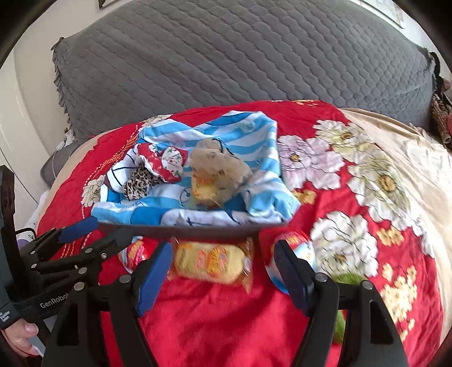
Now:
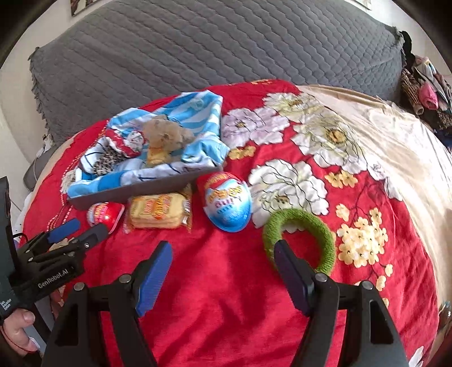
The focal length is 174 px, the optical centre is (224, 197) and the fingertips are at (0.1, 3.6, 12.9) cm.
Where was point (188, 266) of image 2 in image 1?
[247, 330]
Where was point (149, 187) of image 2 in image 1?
[200, 233]
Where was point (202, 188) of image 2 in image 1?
[265, 245]
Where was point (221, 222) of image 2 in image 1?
[283, 285]
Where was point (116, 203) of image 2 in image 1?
[153, 239]
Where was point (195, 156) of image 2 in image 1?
[263, 211]
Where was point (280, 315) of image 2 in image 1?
out of view
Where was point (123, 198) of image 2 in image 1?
[163, 235]
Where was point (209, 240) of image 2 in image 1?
[270, 305]
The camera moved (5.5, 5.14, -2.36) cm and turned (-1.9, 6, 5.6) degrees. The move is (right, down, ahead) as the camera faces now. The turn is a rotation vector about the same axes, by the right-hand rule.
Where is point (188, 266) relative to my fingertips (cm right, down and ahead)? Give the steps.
Match in image 1: (247, 330)
Lens distortion: too large to triangulate
Depth by eye: about 16.4 cm
Right of the camera: about -3.6 cm
Down from the camera: about 7.0 cm
From the fingertips = (right, down, depth) - fingertips = (-3.6, 7.0, 16.4) - (0.1, 3.6, 12.9) = (-3.7, 3.4, 3.5) cm
Between the fingers? no
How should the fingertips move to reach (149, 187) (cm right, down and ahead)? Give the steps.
Match in image 1: (200, 233)
Lens distortion: small
With the camera's turn undone = (200, 233) rotated by (1.9, -6, -5.6) degrees = (185, 231)
Shift in y = 231 - 187 = 44 px
Pixels from centre = 231 - 197 = 34 px
Depth = (focal length * move down - pixels from centre * move ahead) / shift = (174 * 5.14 - 34 * (-2.36)) / 44 = (894.36 - (-80.24)) / 44 = 974.6 / 44 = 22.2 cm
Right of the camera: about -10.2 cm
Down from the camera: about -1.3 cm
From the fingertips = (right, down, depth) - fingertips = (-10.2, -1.3, 22.2) - (0.1, 3.6, 12.9) = (-10.3, -4.9, 9.3) cm
Between the fingers? no
